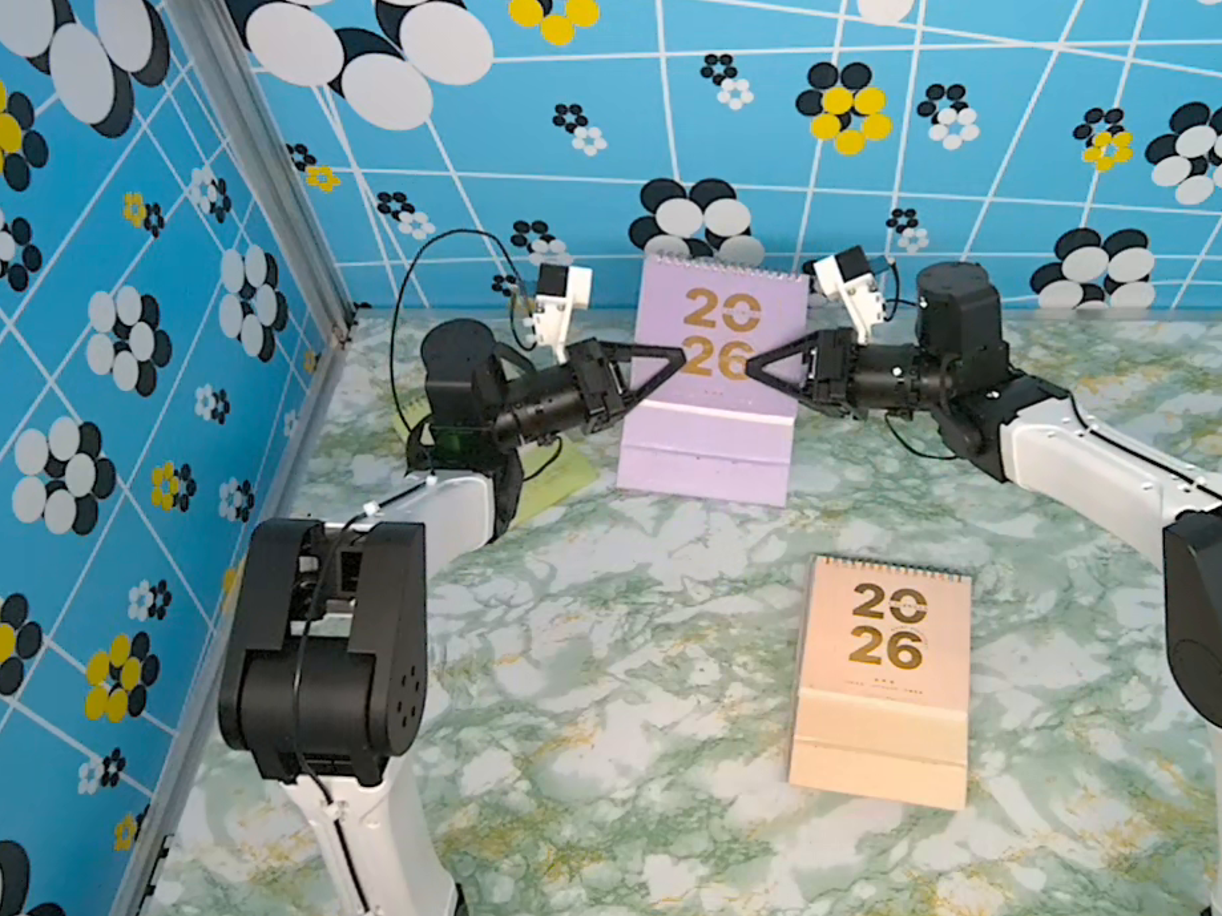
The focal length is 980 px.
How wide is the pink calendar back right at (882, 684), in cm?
15.6
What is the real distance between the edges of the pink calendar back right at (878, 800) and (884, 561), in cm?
21.3
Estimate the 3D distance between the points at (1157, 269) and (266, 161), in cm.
104.3
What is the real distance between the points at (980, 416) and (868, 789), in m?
0.34
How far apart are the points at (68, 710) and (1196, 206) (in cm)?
122.2
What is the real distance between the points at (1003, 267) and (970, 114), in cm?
23.0
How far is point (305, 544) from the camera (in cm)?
56.1
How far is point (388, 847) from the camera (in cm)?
58.2
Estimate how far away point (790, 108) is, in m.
1.05
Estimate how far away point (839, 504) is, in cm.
105.4
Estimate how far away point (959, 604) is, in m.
0.92
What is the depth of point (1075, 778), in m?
0.87
